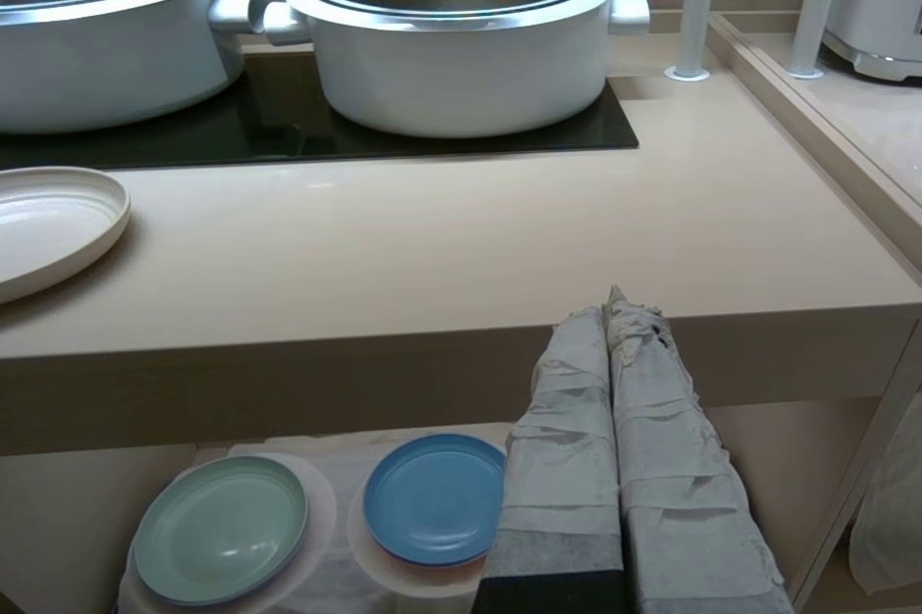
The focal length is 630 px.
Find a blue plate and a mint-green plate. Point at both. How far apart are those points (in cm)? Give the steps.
Blue plate: pixel (435, 484), depth ≈ 83.3 cm
Mint-green plate: pixel (220, 533), depth ≈ 77.9 cm
Offset across the image ≈ 26.2 cm
Depth offset = 83.3 - 77.9 = 5.4 cm
Straight-line distance = √(offset across the image² + depth offset²) = √(26.2² + 5.4²) = 26.8 cm
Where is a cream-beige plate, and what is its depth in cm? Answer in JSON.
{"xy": [19, 225], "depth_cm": 51.8}
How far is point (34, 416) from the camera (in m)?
0.434
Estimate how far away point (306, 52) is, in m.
0.832
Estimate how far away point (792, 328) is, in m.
0.447
